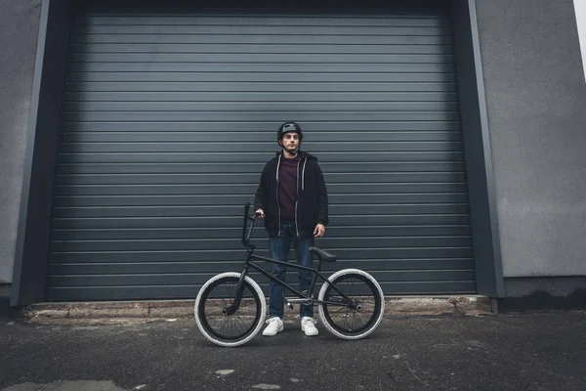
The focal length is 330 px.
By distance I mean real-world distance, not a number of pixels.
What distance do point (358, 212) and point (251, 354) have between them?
97.8 inches

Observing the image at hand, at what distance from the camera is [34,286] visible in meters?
4.07

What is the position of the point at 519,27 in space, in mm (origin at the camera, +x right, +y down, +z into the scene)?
(3178, -2354, 4605)

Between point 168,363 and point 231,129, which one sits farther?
point 231,129

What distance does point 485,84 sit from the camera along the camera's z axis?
14.8ft

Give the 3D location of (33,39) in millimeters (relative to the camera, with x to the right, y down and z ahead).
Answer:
(-3502, -2104, 4426)

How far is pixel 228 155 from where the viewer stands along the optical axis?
4.71 meters

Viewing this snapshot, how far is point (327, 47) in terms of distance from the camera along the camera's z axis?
16.4ft

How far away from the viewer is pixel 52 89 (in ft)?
14.6

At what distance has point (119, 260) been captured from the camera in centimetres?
443

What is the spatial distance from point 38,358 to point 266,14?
5057 mm

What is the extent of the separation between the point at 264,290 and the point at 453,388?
2664 mm

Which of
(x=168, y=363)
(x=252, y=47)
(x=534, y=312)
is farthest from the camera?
(x=252, y=47)

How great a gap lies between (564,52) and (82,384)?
6572 mm

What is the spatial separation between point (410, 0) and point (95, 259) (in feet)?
19.6

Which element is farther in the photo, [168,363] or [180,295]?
[180,295]

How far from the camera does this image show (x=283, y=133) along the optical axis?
3.58m

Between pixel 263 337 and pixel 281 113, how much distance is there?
3.04 metres

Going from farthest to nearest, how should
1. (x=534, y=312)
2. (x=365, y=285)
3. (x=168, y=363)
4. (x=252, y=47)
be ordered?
1. (x=252, y=47)
2. (x=534, y=312)
3. (x=365, y=285)
4. (x=168, y=363)

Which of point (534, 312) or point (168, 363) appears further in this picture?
point (534, 312)

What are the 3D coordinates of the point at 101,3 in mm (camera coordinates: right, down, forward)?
(-2915, -2915, 4977)

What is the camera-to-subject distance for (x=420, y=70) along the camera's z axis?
5004mm

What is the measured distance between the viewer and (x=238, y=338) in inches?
121
